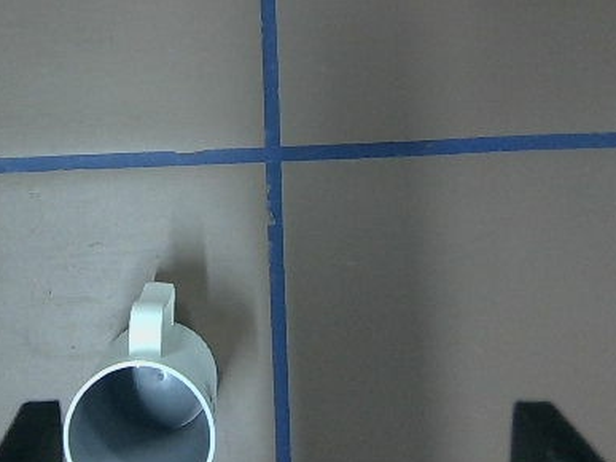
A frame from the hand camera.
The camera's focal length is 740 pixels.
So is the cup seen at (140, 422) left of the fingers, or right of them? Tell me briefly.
From what I can see, left.
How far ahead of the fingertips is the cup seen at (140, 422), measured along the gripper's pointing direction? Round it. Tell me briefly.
The cup seen at (140, 422) is 30 centimeters ahead.
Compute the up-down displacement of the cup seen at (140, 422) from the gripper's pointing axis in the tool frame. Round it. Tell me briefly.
I'd say 15 centimeters down.
